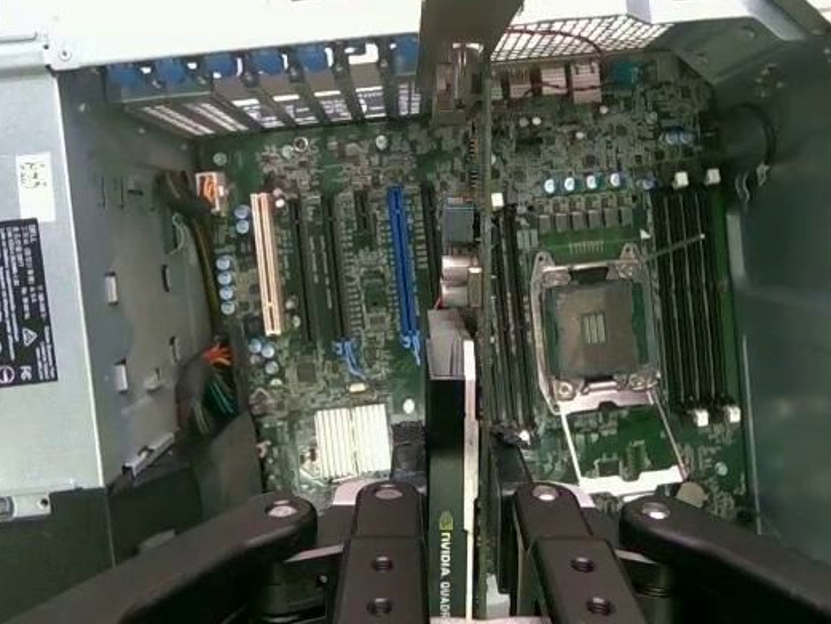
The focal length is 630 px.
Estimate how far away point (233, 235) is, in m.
0.388
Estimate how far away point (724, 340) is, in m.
0.399
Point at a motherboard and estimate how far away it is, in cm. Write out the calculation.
Position in the image: (348, 224)
Opposite edges: (236, 334), (728, 283)
Apparent span = sqrt((728 - 236)^2 + (334 - 283)^2) = 495 px
Real span: about 31.1 cm
Depth = focal length * real span / apparent span = 630 * 31.1 / 495 = 39.6 cm
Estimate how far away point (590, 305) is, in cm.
39.5
